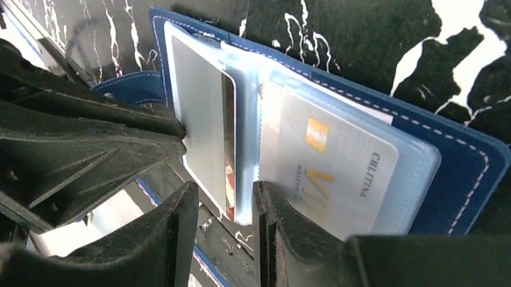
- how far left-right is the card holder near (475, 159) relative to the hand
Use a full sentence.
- Taken left-right from the claw, the card holder near (475, 159) is located 6.4 centimeters to the right.
